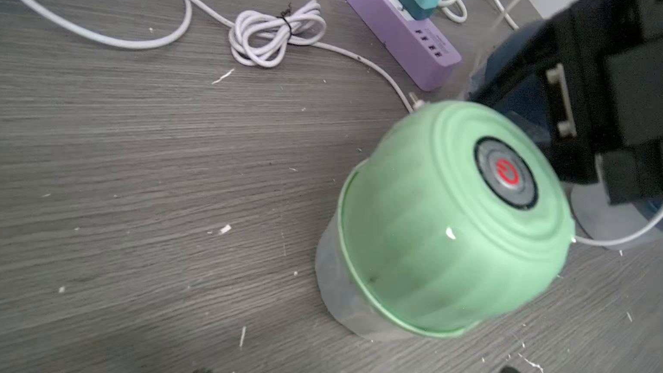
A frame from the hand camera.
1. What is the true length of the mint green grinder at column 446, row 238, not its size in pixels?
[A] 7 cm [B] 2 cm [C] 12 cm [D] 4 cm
C
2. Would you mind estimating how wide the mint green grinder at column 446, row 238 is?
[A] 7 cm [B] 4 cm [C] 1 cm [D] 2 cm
A
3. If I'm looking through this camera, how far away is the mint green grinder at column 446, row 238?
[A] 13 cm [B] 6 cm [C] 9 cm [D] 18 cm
C
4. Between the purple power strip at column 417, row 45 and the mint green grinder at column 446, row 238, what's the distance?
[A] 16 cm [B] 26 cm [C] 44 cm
B
